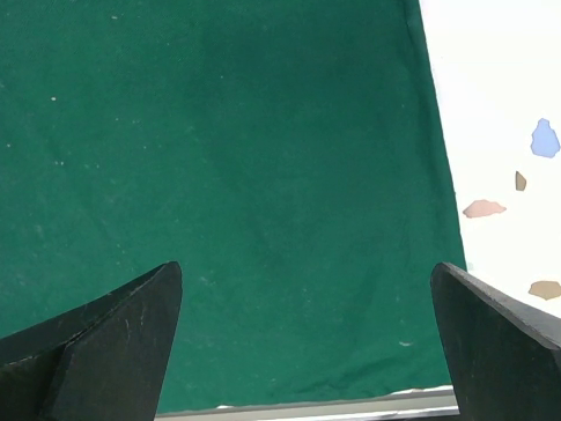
Are the camera and the spot at pixel (36,230) separated by more than 100 millimetres? True or false?
Answer:
True.
I want the depth gap: how far behind the spot at pixel (39,408) is the spot at pixel (367,356)? Write numbers in words.
Answer:
Two hundred twenty-two millimetres.
Which is at a greater distance from the camera, the spot at pixel (477,364) or the spot at pixel (34,186)?
Answer:
The spot at pixel (34,186).
From the camera, how far is the spot at pixel (91,154)? Write numbers in words.
Answer:
Two hundred twenty-nine millimetres.
How far back from the lens is the spot at pixel (427,298)? Write numbers in words.
Answer:
Two hundred sixty-two millimetres.
What distance is there between the spot at pixel (36,230) and the spot at pixel (39,408)? Write numbers in words.
Answer:
Two hundred twelve millimetres.
